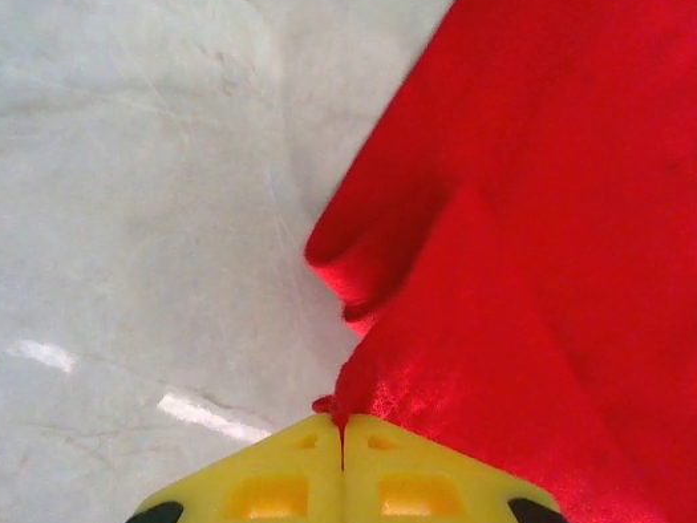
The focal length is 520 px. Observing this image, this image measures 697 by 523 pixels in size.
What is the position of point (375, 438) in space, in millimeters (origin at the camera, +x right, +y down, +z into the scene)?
(4, 27, 81)

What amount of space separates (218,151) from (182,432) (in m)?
0.075

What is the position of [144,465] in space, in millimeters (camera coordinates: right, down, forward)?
(-55, 55, 140)

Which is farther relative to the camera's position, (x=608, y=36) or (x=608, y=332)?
(x=608, y=332)

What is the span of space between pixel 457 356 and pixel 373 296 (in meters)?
0.031

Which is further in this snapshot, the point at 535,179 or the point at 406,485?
the point at 535,179

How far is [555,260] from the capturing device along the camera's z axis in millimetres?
151

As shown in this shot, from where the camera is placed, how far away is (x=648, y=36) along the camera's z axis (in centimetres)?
14.1

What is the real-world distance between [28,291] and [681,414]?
0.656ft

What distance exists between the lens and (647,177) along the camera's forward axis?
0.495 feet

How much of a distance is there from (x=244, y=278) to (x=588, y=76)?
0.349 ft

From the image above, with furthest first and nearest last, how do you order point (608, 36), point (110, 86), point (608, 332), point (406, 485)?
point (608, 332)
point (608, 36)
point (110, 86)
point (406, 485)

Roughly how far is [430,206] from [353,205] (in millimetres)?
20

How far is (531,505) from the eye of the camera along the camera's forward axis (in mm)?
63

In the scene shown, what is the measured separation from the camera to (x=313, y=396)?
5.75 inches

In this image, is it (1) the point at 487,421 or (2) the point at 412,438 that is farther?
(1) the point at 487,421

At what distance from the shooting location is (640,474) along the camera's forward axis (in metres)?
0.177

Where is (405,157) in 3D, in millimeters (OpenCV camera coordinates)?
(15, -27, 134)

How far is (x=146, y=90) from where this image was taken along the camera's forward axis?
11.7cm

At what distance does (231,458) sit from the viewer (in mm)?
74

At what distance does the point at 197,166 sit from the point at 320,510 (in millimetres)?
88

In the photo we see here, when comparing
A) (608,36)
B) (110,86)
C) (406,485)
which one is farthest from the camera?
(608,36)

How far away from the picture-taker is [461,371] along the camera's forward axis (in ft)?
0.492
